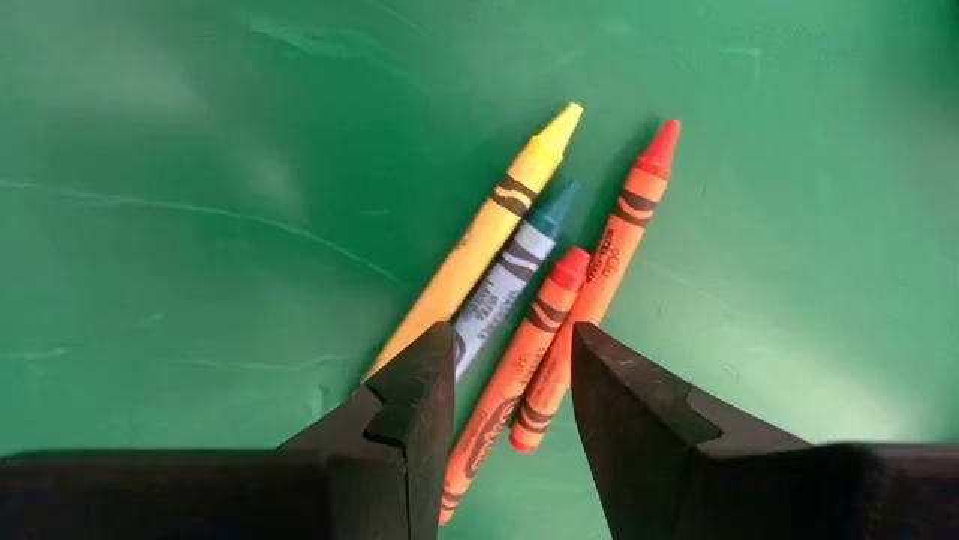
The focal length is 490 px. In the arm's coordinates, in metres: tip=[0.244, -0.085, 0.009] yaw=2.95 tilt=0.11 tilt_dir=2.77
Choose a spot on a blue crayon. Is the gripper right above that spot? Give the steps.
Blue crayon: pixel (514, 269)
Going straight down, the gripper lands at: (509, 317)
Error right in the picture ≈ 0.000 m
Error up in the picture ≈ 0.014 m
Picture right, in the arm's axes = (cos(yaw), sin(yaw)) = (cos(2.95), sin(2.95)) = (-0.982, 0.190)
Picture up, in the arm's axes = (-sin(yaw), cos(yaw)) = (-0.190, -0.982)
Move = error right × picture right + error up × picture up = 0.000 × (-0.982, 0.190) + 0.014 × (-0.190, -0.982) = (-0.003, -0.014) m
Goal = tip + move = (0.244, -0.085) + (-0.003, -0.014) = (0.241, -0.099) m
Length of the move = √((-0.003)² + (-0.014)²) = 0.014 m
Lined up (within 0.02 m)? 0.014 < 0.02, so yes
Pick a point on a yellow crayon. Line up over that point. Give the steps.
Yellow crayon: pixel (531, 171)
Going straight down, the gripper lands at: (509, 317)
Error right in the picture ≈ 0.003 m
Error up in the picture ≈ 0.037 m
Picture right, in the arm's axes = (cos(yaw), sin(yaw)) = (cos(2.95), sin(2.95)) = (-0.982, 0.190)
Picture up, in the arm's axes = (-sin(yaw), cos(yaw)) = (-0.190, -0.982)
Move = error right × picture right + error up × picture up = 0.003 × (-0.982, 0.190) + 0.037 × (-0.190, -0.982) = (-0.010, -0.036) m
Goal = tip + move = (0.244, -0.085) + (-0.010, -0.036) = (0.234, -0.121) m
Length of the move = √((-0.010)² + (-0.036)²) = 0.037 m
Already lined up (within 0.02 m)? 0.037 ≥ 0.02, so no
